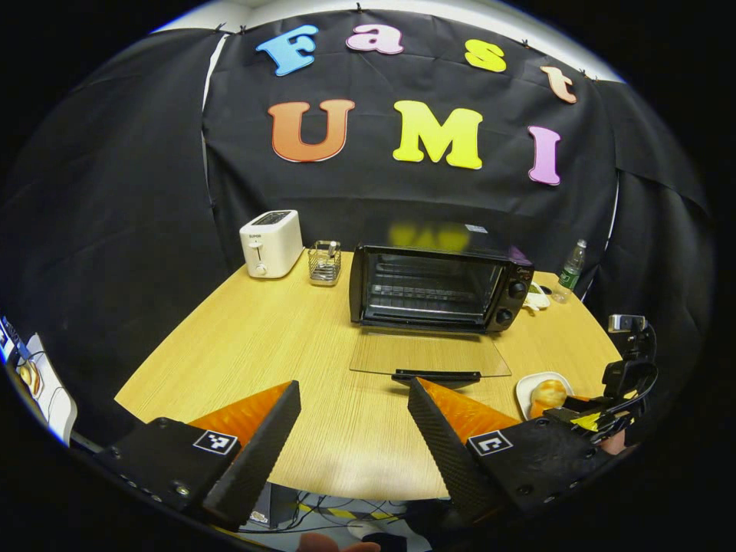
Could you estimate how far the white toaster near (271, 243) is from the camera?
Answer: 560 mm
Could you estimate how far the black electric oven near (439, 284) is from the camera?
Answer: 543 mm
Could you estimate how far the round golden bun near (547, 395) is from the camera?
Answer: 255 mm
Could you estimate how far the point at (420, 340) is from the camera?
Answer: 445 mm
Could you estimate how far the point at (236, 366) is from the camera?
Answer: 354 mm
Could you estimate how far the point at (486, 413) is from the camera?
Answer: 91 mm
